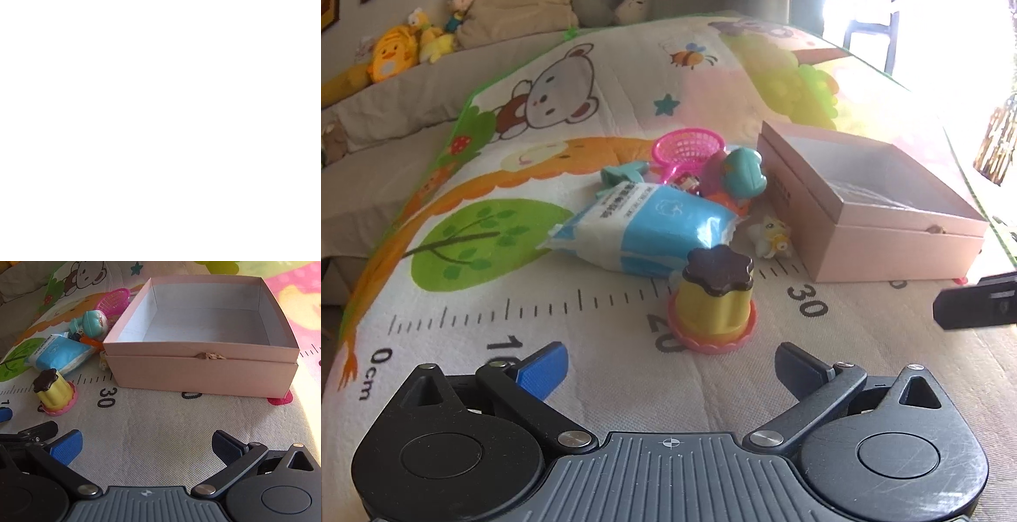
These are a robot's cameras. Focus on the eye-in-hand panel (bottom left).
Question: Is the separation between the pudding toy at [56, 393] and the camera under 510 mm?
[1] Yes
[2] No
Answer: 1

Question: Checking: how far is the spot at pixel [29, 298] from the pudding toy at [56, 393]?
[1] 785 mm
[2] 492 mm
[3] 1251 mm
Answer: 3

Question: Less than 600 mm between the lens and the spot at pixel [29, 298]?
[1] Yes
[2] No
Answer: 2

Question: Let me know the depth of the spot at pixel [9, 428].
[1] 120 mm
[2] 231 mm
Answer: 2

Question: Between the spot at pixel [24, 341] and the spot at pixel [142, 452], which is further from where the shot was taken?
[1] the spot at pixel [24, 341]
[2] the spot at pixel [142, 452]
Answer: 1

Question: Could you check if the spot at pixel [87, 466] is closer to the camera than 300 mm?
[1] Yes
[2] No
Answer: 1

